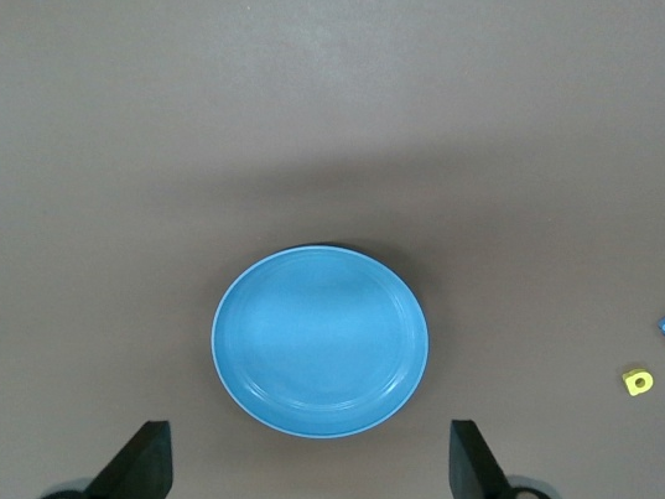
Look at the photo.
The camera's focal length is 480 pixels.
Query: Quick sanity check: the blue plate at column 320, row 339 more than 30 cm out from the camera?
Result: yes
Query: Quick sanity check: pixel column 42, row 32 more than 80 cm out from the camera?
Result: no
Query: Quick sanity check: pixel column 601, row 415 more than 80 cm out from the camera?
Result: no
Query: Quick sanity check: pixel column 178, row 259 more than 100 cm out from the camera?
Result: no
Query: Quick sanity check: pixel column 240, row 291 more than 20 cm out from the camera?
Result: yes
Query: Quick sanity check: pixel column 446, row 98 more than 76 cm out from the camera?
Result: no
